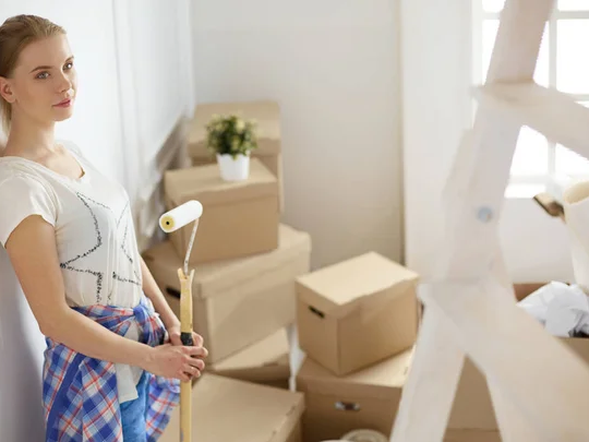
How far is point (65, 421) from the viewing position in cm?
177

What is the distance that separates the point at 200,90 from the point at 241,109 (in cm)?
31

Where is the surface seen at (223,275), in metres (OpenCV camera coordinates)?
(-0.22, 0.16, 2.67)

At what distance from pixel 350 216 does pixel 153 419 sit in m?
1.77

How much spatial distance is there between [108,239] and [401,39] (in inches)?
71.4

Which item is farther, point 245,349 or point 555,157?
point 555,157

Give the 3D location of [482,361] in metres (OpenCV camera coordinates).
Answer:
(0.24, 0.18, 1.13)

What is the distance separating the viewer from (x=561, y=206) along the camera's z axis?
2222 mm

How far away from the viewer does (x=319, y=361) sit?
2.67 metres

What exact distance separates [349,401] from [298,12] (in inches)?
61.6

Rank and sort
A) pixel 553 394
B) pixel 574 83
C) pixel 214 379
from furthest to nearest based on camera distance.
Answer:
pixel 574 83 > pixel 214 379 > pixel 553 394

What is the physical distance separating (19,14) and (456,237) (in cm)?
110

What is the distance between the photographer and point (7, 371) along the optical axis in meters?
1.76

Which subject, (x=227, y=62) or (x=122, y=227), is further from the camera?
(x=227, y=62)

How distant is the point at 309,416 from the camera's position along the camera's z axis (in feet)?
8.68

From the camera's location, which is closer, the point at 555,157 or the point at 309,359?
the point at 309,359

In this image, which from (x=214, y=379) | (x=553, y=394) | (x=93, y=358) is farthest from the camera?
(x=214, y=379)

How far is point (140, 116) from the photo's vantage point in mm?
2835

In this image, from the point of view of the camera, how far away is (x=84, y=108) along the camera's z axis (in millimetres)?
2267

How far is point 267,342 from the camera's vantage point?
2.83m

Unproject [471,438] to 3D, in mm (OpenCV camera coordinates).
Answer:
(474, 580, 2360)

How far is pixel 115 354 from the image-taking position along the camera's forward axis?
5.58ft

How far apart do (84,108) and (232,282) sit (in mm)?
738
